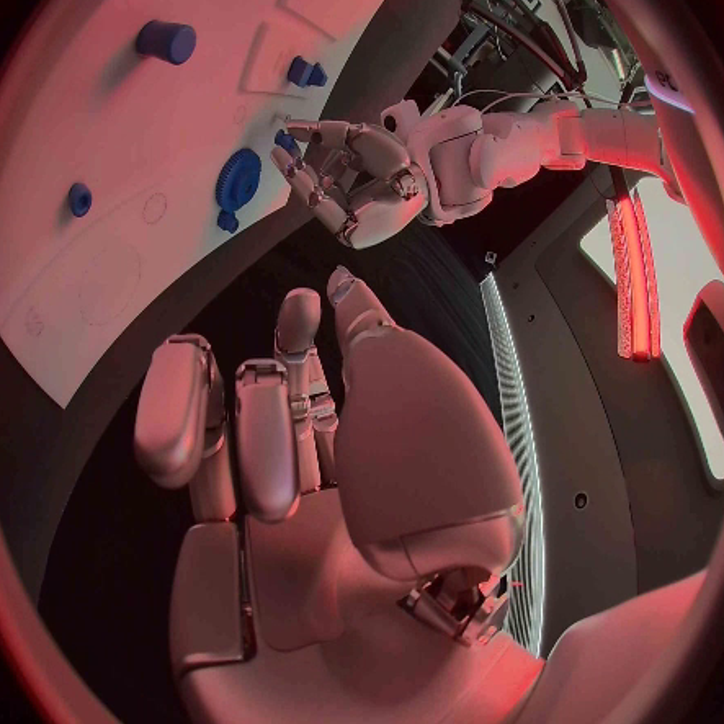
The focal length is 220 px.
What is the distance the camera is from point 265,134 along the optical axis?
0.588 feet

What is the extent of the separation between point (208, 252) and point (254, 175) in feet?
0.320

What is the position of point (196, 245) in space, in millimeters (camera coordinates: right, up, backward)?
(-187, 105, -194)

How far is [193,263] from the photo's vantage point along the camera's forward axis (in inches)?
8.06

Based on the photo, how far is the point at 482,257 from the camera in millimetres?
2821

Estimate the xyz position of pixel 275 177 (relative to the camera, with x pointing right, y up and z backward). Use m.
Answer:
(-0.124, 0.213, -0.258)

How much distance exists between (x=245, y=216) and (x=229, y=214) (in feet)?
0.206

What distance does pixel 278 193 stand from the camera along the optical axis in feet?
0.979

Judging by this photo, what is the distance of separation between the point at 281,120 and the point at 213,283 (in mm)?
214

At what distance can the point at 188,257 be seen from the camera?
7.49 inches

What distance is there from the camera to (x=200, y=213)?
169mm

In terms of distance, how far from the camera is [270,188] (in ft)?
0.879

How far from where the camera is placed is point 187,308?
244 mm

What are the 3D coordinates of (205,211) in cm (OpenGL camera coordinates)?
(-16.5, 12.7, -17.5)

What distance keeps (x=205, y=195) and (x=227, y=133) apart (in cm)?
5.5

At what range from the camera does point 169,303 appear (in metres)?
0.200
